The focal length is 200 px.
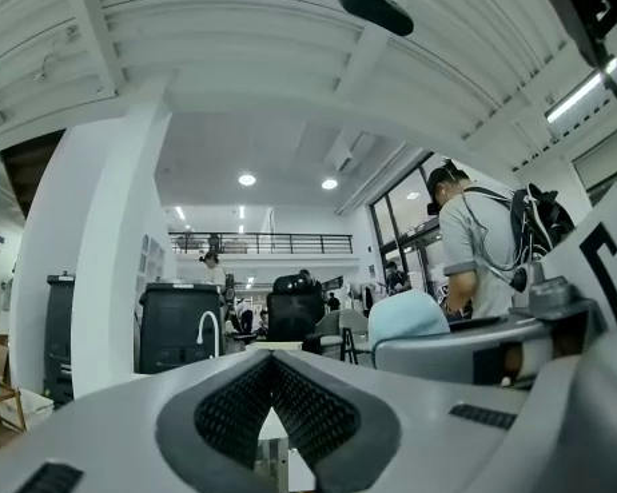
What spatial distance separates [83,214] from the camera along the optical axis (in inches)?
44.00

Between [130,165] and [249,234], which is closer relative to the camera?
[130,165]

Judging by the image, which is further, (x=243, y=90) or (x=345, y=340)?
(x=345, y=340)

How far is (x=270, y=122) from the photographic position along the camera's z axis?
171.85 inches

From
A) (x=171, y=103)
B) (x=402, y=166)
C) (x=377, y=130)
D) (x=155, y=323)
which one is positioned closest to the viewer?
(x=155, y=323)

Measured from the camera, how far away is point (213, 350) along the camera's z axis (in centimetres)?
111.1

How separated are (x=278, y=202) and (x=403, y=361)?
7.157 m

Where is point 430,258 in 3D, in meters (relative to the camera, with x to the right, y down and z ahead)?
(3.312, 0.302, 5.236)

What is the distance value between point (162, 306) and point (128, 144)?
1.007 meters

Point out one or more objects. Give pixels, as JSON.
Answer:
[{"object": "white faucet", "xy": [218, 337]}]

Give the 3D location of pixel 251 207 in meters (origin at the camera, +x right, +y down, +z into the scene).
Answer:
(-1.902, -1.340, 6.616)

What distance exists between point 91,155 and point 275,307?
2.305 metres

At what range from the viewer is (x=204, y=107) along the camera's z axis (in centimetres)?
125.8

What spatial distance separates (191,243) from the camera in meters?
5.491

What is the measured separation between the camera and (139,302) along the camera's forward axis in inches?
41.20

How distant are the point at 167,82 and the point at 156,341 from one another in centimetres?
183.6

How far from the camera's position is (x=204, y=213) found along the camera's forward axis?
6025 mm

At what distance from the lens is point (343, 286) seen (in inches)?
275.85
